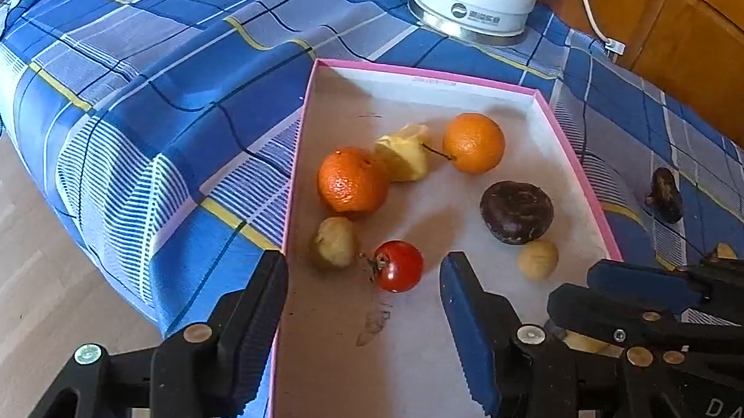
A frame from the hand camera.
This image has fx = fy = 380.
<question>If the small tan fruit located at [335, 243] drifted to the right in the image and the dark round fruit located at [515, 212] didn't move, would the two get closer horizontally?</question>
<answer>Yes.</answer>
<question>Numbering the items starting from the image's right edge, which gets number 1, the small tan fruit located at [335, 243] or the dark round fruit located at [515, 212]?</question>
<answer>The dark round fruit.</answer>
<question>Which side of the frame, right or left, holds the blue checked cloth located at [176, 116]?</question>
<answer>Left.</answer>
